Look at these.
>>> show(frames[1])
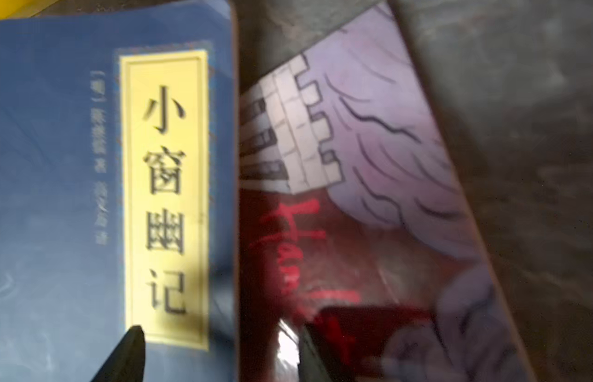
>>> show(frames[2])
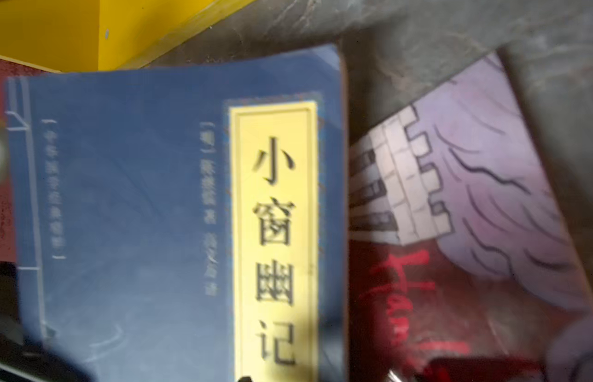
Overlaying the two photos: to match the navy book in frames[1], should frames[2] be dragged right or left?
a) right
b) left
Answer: b) left
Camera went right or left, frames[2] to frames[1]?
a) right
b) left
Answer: a) right
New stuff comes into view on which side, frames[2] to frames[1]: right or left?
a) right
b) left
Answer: a) right
